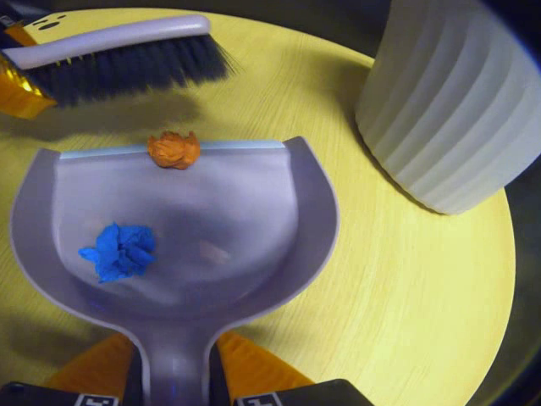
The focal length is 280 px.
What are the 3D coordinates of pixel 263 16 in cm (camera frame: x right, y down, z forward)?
(2.7, -36.9, 37.8)

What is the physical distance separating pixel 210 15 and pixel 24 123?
379 mm

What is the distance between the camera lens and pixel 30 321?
4.26 inches

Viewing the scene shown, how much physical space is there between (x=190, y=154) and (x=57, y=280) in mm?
125

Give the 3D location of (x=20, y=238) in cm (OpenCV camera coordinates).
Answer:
(-13.7, 2.3, 10.2)

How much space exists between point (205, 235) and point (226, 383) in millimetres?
106

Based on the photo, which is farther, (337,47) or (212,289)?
(337,47)

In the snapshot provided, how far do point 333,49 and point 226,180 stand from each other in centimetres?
36.0

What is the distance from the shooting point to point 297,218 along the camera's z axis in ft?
0.605

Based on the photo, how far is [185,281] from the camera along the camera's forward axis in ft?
0.492

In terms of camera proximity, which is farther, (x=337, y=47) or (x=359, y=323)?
(x=337, y=47)

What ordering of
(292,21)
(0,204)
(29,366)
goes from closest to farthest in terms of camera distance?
(29,366) < (0,204) < (292,21)

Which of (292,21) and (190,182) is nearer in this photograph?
(190,182)

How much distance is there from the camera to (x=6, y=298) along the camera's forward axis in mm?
108

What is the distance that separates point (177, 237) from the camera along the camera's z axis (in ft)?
0.530

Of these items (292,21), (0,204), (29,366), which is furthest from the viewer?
(292,21)

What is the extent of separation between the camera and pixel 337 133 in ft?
0.823

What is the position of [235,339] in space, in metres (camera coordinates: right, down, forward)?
(-0.012, 0.076, 0.118)

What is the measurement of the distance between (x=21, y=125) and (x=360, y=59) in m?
0.496

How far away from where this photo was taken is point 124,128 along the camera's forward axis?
7.98 inches

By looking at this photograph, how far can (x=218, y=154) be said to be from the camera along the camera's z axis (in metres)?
0.186

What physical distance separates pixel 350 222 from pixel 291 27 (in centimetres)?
41.0

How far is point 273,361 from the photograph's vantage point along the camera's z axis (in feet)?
0.329
